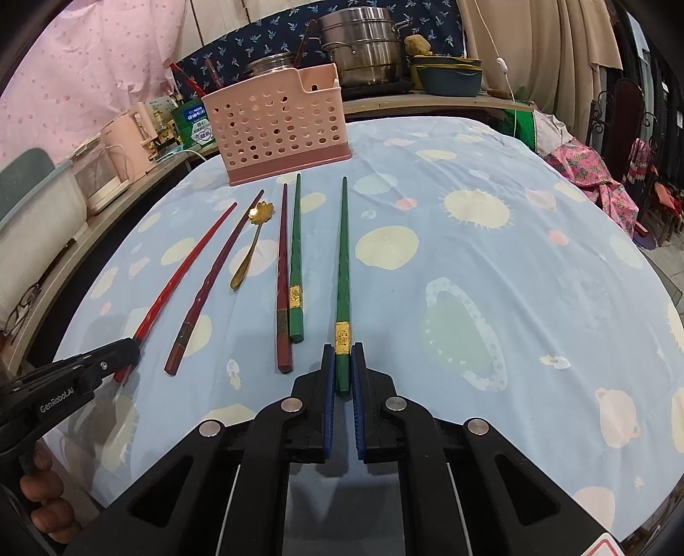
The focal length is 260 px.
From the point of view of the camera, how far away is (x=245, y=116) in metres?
0.276

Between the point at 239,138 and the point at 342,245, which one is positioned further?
the point at 239,138

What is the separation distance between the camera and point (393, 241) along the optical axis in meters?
0.188

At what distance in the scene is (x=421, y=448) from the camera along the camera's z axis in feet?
0.188

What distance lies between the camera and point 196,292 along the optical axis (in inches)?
7.50

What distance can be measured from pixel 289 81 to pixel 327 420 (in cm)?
34.9

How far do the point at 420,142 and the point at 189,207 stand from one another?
0.356m

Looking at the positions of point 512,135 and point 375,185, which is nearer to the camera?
point 375,185

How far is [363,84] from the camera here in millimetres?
711

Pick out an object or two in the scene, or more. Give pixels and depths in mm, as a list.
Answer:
- outer green chopstick (343, 257): 179 mm

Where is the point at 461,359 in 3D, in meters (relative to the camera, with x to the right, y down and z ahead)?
(0.057, 0.035, 0.118)

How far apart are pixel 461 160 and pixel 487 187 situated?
3.07 inches

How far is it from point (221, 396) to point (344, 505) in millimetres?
86

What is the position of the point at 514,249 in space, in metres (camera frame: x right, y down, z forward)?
(0.122, -0.027, 0.161)

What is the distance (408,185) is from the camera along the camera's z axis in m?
0.244

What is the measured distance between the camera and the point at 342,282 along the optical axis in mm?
162

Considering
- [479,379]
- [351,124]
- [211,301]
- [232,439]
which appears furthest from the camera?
[351,124]

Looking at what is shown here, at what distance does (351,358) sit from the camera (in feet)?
0.371
